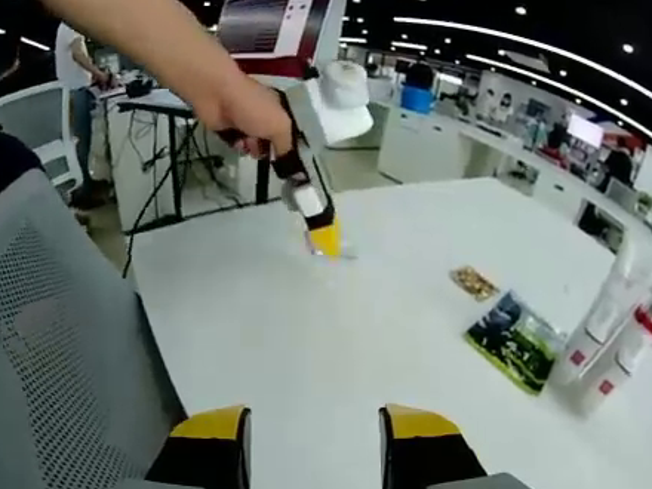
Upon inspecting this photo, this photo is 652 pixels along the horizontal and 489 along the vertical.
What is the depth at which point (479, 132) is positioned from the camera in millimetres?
2809

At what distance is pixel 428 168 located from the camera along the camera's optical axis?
2778mm

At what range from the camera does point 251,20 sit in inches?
22.24

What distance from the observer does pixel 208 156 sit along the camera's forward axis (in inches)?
85.35

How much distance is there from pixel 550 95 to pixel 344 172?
4.228 meters

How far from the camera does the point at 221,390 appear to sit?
0.740 ft

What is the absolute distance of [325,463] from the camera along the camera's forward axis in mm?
187

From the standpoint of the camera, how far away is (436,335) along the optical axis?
1.045 feet

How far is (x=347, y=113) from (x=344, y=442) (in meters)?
0.261

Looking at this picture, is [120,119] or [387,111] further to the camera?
[387,111]

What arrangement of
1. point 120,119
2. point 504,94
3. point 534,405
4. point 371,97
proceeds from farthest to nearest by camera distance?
point 504,94, point 371,97, point 120,119, point 534,405

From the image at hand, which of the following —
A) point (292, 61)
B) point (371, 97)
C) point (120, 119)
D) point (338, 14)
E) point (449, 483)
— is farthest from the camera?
point (338, 14)

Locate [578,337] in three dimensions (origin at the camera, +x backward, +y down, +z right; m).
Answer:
(-0.243, 0.090, 0.271)

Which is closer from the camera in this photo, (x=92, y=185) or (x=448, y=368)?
(x=448, y=368)

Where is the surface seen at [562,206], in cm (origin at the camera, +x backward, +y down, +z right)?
(-176.2, -31.2, 168.1)

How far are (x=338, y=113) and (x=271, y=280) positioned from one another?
0.662ft

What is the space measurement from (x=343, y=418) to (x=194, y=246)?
0.285 m

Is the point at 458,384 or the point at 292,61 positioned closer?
the point at 458,384

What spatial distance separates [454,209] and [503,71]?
19.198 feet

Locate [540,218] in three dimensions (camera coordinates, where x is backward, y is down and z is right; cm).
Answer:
(-79.2, -9.4, 65.0)

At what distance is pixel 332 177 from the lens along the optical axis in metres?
2.921

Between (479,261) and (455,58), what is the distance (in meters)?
5.938

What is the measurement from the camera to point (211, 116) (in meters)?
0.239
